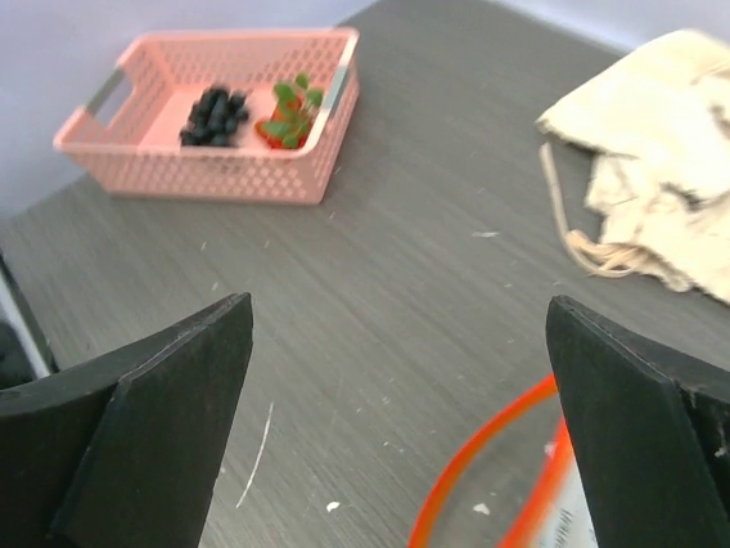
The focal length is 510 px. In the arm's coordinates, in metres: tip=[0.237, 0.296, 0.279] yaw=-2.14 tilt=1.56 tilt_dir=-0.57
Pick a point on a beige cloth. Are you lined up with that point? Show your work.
Beige cloth: pixel (701, 120)
Going straight down, the gripper lands at: (445, 506)
Gap right in the picture ≈ 0.261 m
Gap up in the picture ≈ 0.307 m
Picture right, in the arm's axes = (cos(yaw), sin(yaw)) = (cos(-2.14), sin(-2.14)) = (-0.539, -0.842)
Picture up, in the arm's axes = (-sin(yaw), cos(yaw)) = (0.842, -0.539)
Move = gap right × picture right + gap up × picture up = 0.261 × (-0.539, -0.842) + 0.307 × (0.842, -0.539) = (0.118, -0.385) m
New position = tip + move = (0.237, 0.296) + (0.118, -0.385) = (0.355, -0.089) m
Distance to move = √(0.118² + (-0.385)²) = 0.403 m
Lined up (within 0.02 m)? 0.403 ≥ 0.02, so no
